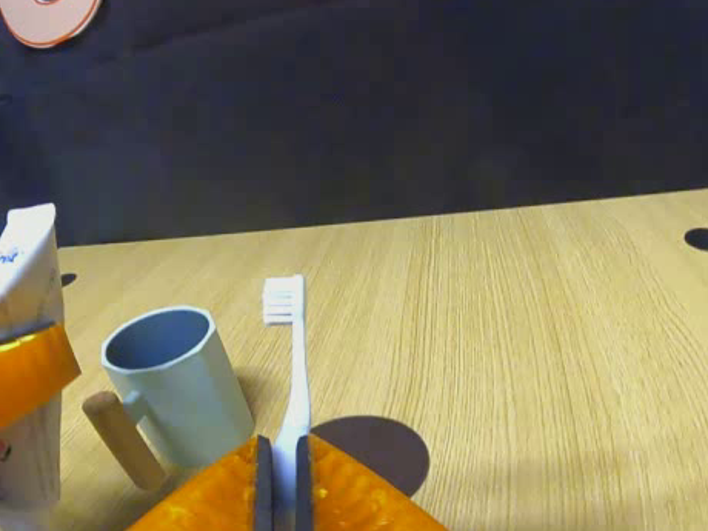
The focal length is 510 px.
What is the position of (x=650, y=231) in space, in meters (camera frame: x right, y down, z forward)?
(0.315, -0.033, 0.452)

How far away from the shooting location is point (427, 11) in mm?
445

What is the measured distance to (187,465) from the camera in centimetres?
28.6

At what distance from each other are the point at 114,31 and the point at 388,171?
0.414 meters

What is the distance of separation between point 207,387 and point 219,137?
1.403 ft

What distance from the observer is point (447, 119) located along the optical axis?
1.709 feet

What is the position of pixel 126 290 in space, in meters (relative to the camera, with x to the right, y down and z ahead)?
(-0.283, 0.039, 0.574)

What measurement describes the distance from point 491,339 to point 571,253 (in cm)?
15.7

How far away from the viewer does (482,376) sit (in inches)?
13.04

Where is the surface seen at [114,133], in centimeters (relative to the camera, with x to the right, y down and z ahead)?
(-33.5, -21.1, 61.5)

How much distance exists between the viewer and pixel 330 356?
0.386m

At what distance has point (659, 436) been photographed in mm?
236

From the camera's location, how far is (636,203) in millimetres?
512

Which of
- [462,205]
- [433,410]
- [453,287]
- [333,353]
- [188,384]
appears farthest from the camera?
[462,205]

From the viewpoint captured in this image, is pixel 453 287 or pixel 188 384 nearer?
pixel 188 384

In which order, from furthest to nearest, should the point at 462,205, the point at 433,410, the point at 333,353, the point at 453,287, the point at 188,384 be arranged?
the point at 462,205 → the point at 453,287 → the point at 333,353 → the point at 433,410 → the point at 188,384

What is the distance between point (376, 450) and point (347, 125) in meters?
0.411

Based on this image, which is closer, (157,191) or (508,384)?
(508,384)

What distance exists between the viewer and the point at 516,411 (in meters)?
0.292

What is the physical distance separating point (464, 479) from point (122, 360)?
0.218 metres

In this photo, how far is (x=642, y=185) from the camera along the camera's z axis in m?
0.517

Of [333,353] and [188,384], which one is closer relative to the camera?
[188,384]

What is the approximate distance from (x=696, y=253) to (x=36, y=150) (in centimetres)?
90.8
